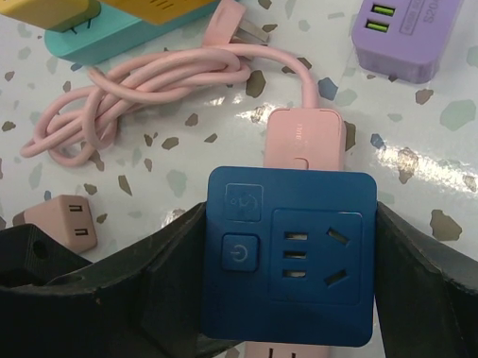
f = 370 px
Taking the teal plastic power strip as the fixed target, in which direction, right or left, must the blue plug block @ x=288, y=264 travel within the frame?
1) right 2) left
2
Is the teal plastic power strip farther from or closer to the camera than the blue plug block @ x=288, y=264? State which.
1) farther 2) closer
1
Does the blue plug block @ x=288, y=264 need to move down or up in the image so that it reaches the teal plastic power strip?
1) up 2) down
1
